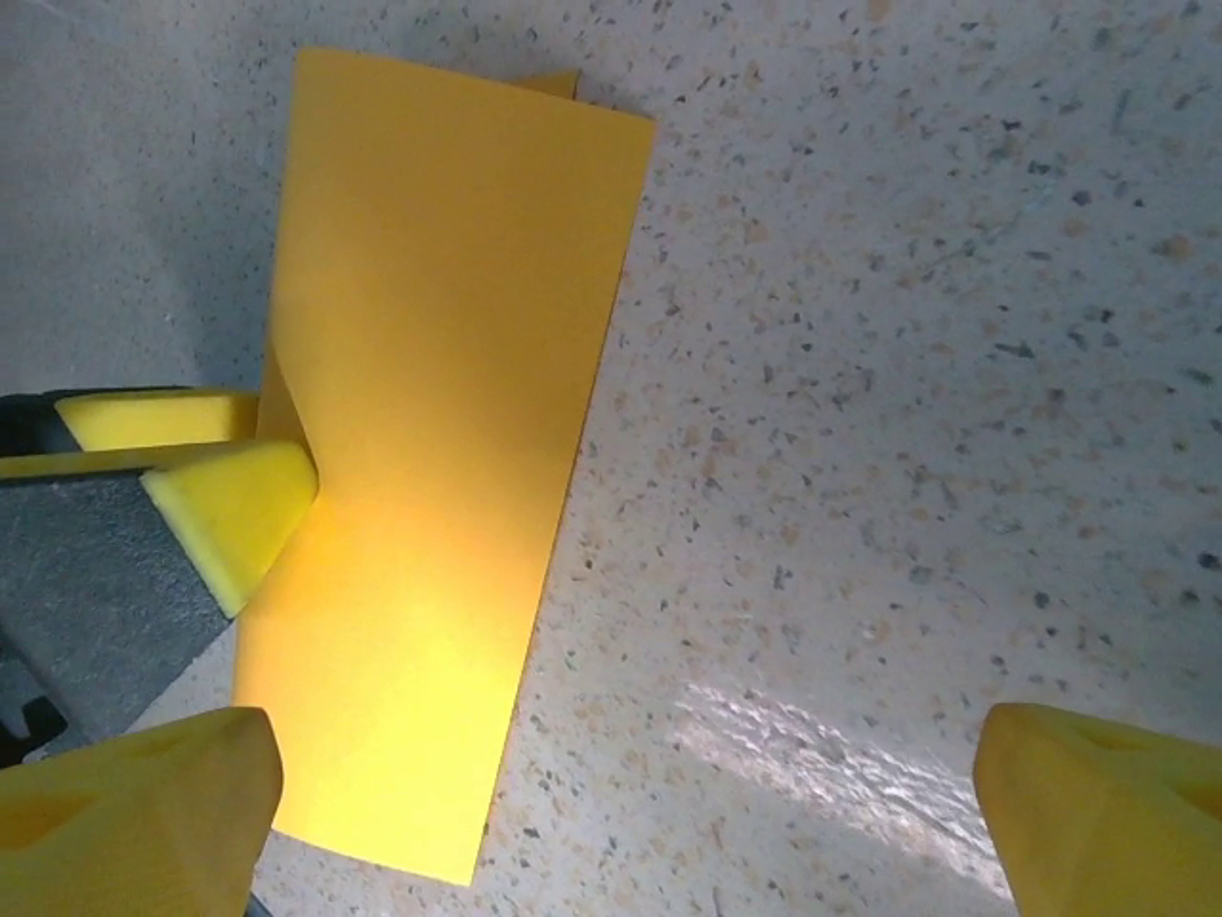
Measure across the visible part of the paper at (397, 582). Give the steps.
Physical size ~ 19.7 cm
Edge pixels: (354, 856), (477, 79)
Size in the image = sqrt((477 - 354)**2 + (856 - 79)**2) = 787 px
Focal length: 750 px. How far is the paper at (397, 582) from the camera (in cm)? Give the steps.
Distance from the camera = focal length * physical size / size in the image = 750 * 19.7 / 787 = 18.8 cm
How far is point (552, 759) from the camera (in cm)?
18.0
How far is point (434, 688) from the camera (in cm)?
18.6
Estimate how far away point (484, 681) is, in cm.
18.4
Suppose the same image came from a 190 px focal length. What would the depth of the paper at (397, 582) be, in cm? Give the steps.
Distance from the camera = focal length * physical size / size in the image = 190 * 19.7 / 787 = 4.8 cm
